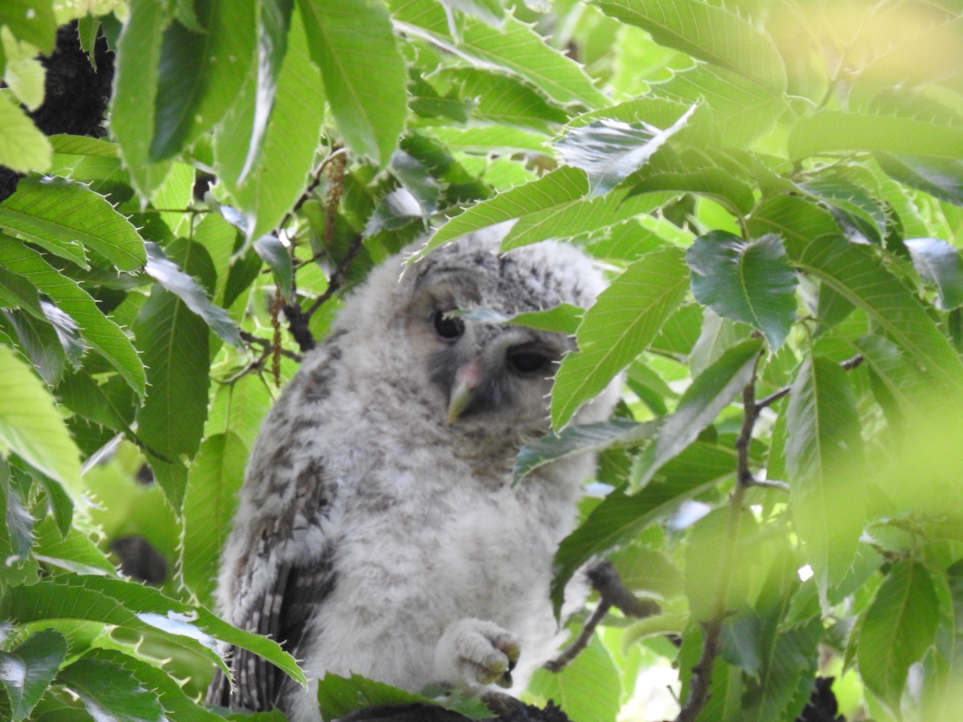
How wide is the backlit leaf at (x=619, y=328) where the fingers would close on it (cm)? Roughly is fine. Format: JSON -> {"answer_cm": 3}
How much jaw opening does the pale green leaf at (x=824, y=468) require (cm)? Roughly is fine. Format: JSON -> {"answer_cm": 3}
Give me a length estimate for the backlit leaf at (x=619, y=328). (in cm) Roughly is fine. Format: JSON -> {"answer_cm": 9}
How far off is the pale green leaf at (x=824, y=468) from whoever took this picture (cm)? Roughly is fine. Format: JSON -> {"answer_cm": 69}
